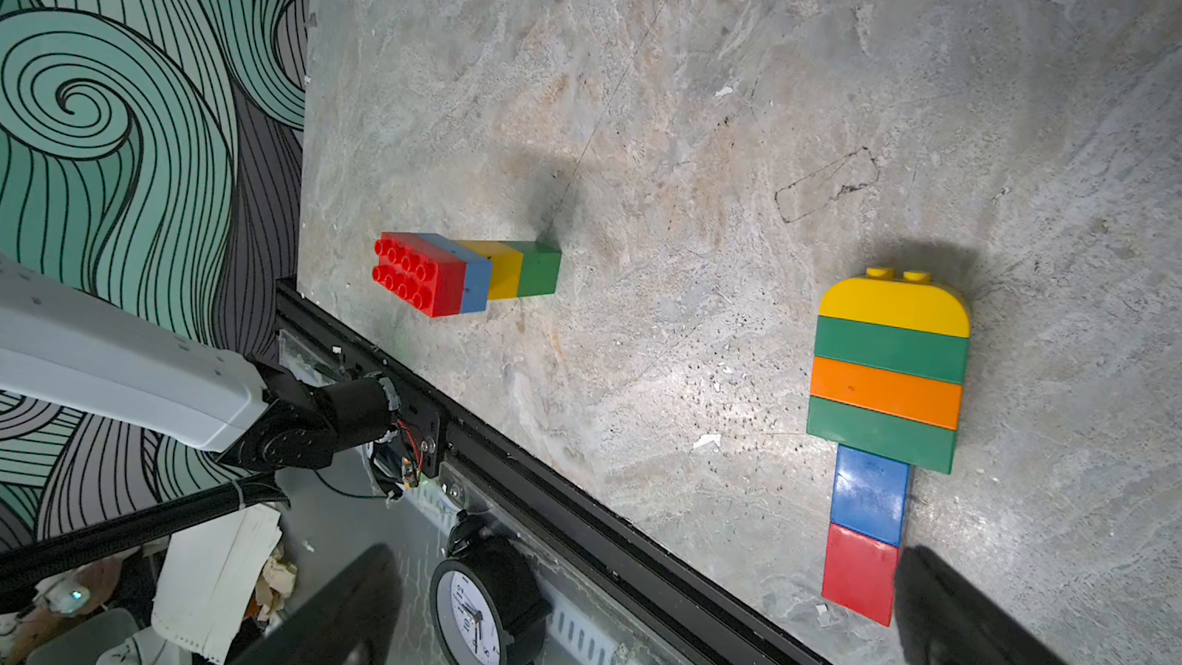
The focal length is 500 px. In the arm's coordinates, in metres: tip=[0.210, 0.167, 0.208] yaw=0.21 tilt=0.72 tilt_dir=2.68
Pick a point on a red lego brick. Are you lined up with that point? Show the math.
Red lego brick: at (861, 562)
Spot straight below the gripper: (850, 395)
Gap right in the image: about 0.005 m
Gap up in the image: about -0.077 m
Image right, in the arm's axes = (cos(yaw), sin(yaw)) = (cos(0.21), sin(0.21)) = (0.978, 0.208)
Image up, in the arm's axes = (-sin(yaw), cos(yaw)) = (-0.208, 0.978)
Move = gap right * image right + gap up * image up = 0.005 * (0.978, 0.208) + (-0.077) * (-0.208, 0.978) = (0.021, -0.074) m
Goal = tip + move = (0.210, 0.167) + (0.021, -0.074) = (0.231, 0.093) m
Length of the move = sqrt(0.021^2 + (-0.074)^2) = 0.077 m
Lined up (within 0.02 m)? 0.077 >= 0.02, so no
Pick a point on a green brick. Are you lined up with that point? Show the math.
Green brick: at (900, 439)
Spot straight below the gripper: (850, 395)
Gap right in the image: about 0.022 m
Gap up in the image: about -0.016 m
Image right, in the arm's axes = (cos(yaw), sin(yaw)) = (cos(0.21), sin(0.21)) = (0.978, 0.208)
Image up, in the arm's axes = (-sin(yaw), cos(yaw)) = (-0.208, 0.978)
Move = gap right * image right + gap up * image up = 0.022 * (0.978, 0.208) + (-0.016) * (-0.208, 0.978) = (0.025, -0.011) m
Goal = tip + move = (0.210, 0.167) + (0.025, -0.011) = (0.235, 0.156) m
Length of the move = sqrt(0.025^2 + (-0.011)^2) = 0.027 m
Lined up (within 0.02 m)? 0.027 >= 0.02, so no
